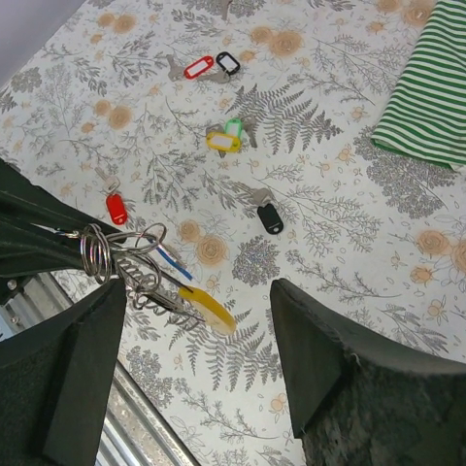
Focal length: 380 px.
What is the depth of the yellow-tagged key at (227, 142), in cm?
51.4
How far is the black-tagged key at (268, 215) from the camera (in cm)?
47.5
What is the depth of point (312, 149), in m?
0.480
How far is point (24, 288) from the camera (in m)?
0.547
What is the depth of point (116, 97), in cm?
59.1
